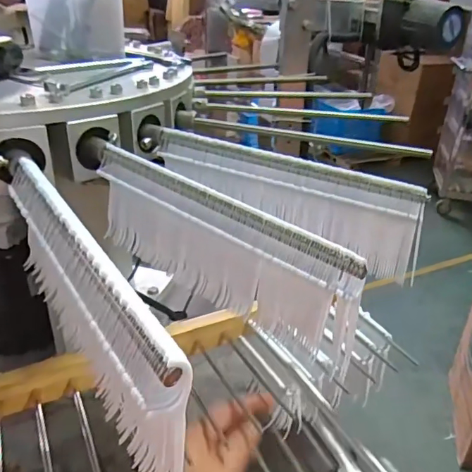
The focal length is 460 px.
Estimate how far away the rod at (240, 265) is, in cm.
29.1
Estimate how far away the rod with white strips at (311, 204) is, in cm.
35.5
